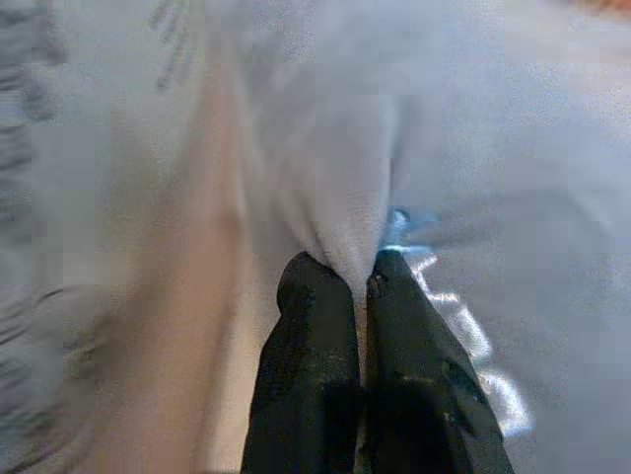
Prompt: whats closer to the camera the point at x=290, y=218 or the point at x=373, y=427
Response: the point at x=373, y=427

Prompt: please estimate depth for the point at x=387, y=336
Response: approximately 2.6 inches

Prompt: Let me know whether the point at x=335, y=235 is farther from the camera than 2 inches. True or false?
Response: true

Prompt: Could you work out the distance between the point at x=267, y=342 and the point at x=305, y=227?
Response: approximately 1.0 inches

Prompt: The point at x=267, y=342: less than 1.3 inches from camera? True or false?
Response: false

Prompt: Report the depth value at the point at x=365, y=268.
Response: approximately 3.1 inches

Prompt: What distance is the point at x=305, y=227 from the camera at?
Response: approximately 3.2 inches

